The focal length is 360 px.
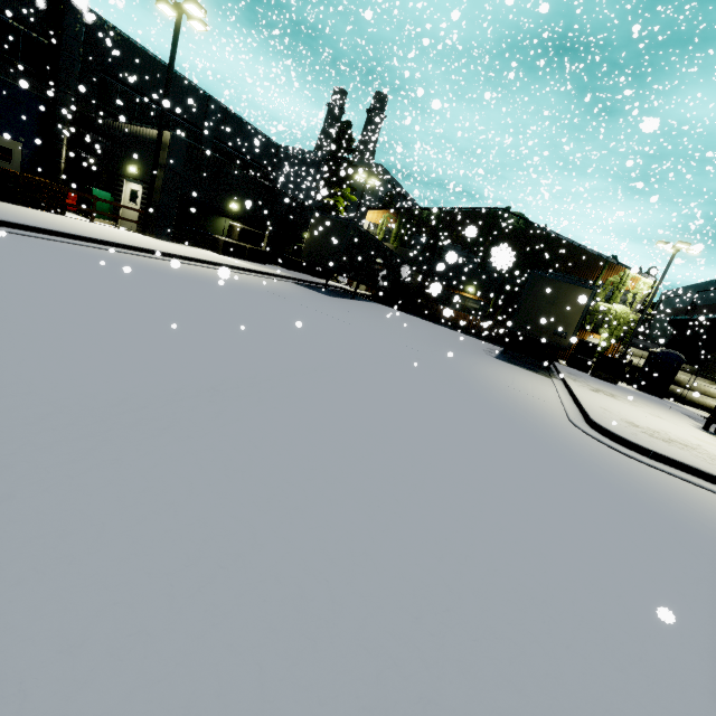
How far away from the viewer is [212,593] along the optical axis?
6.56 feet

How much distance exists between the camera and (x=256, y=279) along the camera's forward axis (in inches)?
680

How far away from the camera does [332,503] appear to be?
3.06m

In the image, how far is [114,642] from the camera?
164 cm

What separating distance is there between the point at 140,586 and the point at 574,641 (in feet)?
9.19

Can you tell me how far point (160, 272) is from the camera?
11.0m

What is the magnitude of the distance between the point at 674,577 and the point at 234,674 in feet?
14.1

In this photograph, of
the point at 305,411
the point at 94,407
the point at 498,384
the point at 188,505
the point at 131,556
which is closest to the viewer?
the point at 131,556

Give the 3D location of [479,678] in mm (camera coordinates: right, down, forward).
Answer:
(682, 1801, 2012)

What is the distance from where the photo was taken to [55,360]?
3.90m

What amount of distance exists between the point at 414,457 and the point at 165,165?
1916cm

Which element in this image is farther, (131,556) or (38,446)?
(38,446)

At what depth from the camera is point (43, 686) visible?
1.43m

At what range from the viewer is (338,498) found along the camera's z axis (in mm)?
3156

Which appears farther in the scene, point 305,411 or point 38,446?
point 305,411

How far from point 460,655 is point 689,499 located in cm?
646

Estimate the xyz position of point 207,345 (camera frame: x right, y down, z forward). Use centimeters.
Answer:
(-250, -21, 596)

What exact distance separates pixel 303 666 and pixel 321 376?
15.2 ft

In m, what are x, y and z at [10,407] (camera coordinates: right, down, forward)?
(-2.88, 0.41, 2.96)

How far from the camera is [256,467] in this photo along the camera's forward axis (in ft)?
10.6

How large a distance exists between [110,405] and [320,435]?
2119 mm

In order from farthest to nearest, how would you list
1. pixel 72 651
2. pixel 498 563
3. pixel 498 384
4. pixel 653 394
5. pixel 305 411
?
pixel 653 394, pixel 498 384, pixel 305 411, pixel 498 563, pixel 72 651

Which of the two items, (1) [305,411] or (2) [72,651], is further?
(1) [305,411]
